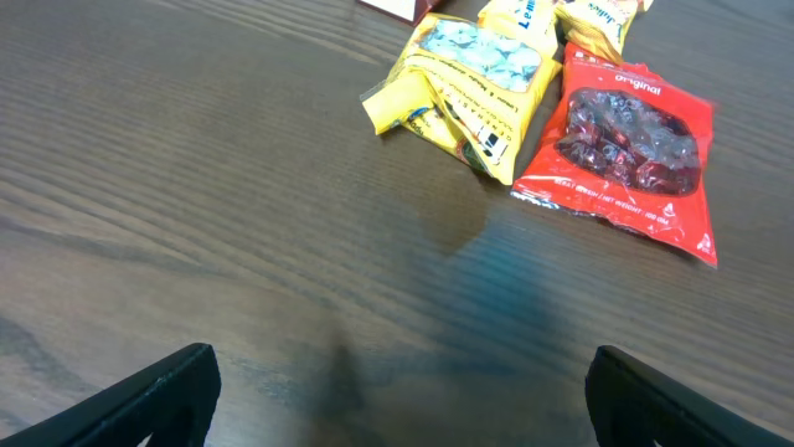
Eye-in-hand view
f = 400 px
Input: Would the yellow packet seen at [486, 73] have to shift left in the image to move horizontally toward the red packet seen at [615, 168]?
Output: No.
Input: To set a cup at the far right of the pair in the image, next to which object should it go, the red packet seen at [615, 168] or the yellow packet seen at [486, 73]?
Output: The red packet.
